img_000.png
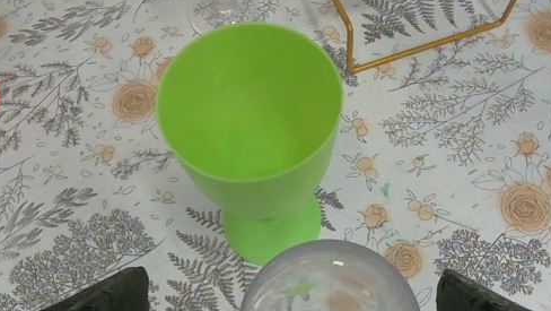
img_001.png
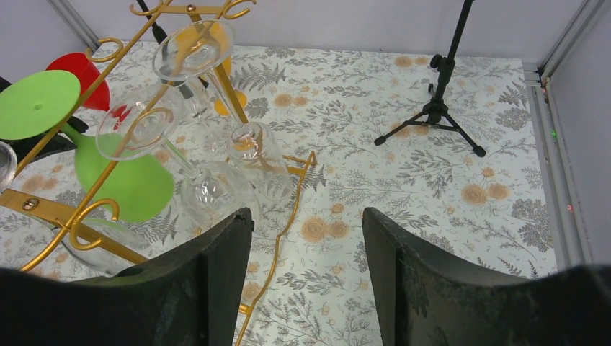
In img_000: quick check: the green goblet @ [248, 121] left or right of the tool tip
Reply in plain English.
To line up with the green goblet @ [248, 121], the gripper must shift left.
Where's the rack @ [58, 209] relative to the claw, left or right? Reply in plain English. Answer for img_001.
Relative to my fingers, the rack @ [58, 209] is on my left.
